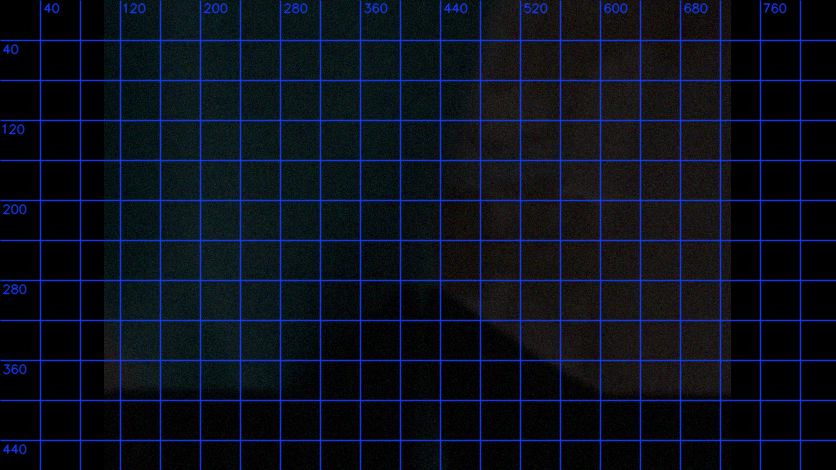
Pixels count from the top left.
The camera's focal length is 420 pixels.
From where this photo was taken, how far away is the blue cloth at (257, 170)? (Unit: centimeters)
10.4
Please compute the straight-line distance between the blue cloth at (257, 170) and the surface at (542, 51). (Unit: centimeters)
8.0
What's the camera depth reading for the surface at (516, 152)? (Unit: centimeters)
11.8
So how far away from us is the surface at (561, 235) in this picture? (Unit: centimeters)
12.4
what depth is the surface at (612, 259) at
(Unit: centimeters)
12.6
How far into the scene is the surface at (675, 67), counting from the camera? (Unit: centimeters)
11.6
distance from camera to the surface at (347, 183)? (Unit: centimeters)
10.8
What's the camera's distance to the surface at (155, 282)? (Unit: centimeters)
11.4
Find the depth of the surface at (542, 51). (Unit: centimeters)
11.3
